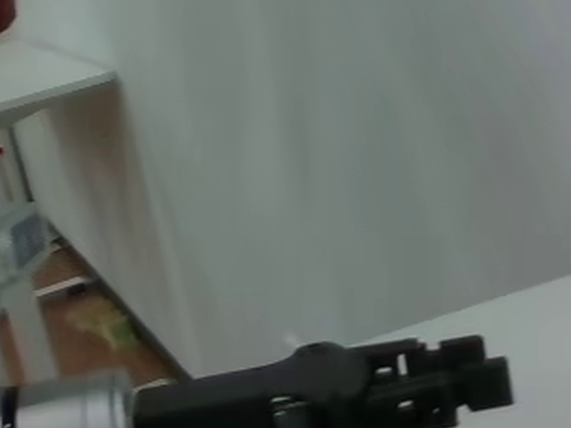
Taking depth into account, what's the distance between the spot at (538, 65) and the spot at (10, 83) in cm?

Around 144cm, point to point.

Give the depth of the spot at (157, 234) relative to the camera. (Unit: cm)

The spot at (157, 234) sits about 202cm away.

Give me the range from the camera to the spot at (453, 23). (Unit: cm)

Looks like 95cm.

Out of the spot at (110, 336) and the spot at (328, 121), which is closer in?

The spot at (328, 121) is closer to the camera.

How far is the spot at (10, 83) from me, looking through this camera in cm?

Looks like 211cm.

